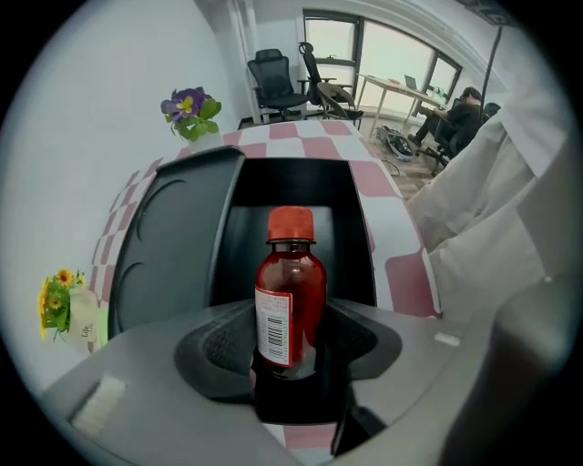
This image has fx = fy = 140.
farther one between the spot at x=361, y=226 and the spot at x=315, y=308:
the spot at x=361, y=226
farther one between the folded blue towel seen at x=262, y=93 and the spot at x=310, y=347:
not in this picture
the spot at x=230, y=198 camera depth:
11.4cm
pixel of the small bottle:
x=292, y=289
